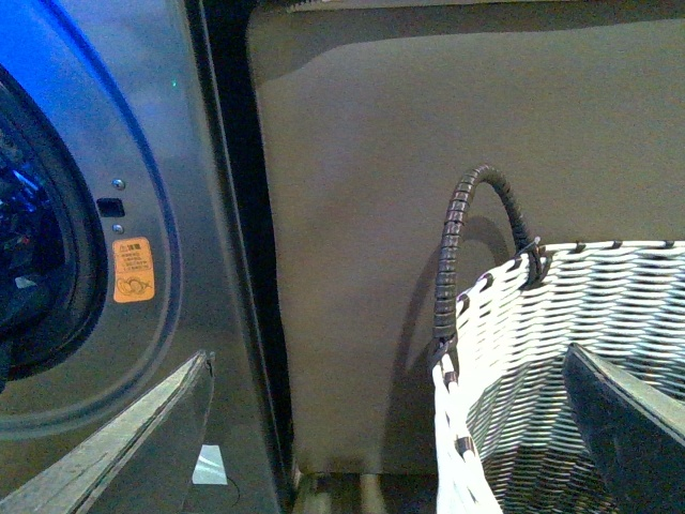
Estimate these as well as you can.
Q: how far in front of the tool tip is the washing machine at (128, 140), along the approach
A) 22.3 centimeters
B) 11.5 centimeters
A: A
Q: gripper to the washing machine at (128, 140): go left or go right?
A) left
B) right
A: A
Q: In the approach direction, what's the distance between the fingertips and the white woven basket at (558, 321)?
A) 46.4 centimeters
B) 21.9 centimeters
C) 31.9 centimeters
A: B
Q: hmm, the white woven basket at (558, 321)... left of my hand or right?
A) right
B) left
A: A
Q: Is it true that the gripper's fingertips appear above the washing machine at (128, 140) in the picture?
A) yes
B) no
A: B
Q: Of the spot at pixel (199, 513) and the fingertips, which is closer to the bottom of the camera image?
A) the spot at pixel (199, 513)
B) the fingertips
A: A
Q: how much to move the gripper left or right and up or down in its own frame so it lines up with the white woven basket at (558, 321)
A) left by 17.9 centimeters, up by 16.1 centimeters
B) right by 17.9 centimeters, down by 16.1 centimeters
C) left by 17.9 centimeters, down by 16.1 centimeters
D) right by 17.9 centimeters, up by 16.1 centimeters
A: B
